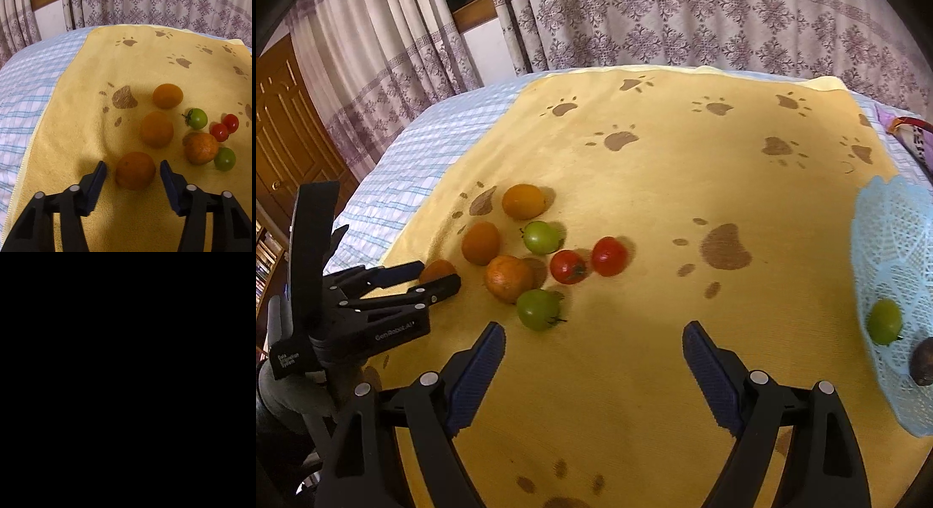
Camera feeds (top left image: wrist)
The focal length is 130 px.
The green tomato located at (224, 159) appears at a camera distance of 11.0 cm.
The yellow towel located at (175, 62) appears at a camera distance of 23.5 cm.
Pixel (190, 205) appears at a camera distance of 5.8 cm.
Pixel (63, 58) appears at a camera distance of 29.0 cm.
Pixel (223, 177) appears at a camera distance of 11.4 cm.
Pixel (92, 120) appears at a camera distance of 15.7 cm.
